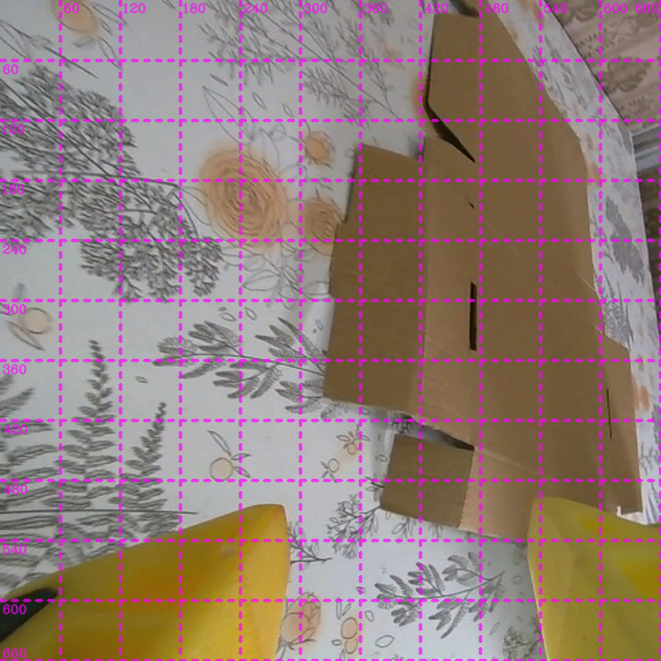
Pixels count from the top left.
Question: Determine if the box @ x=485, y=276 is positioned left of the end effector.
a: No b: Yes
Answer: a

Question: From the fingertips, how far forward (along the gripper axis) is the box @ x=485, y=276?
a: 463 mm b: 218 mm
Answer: b

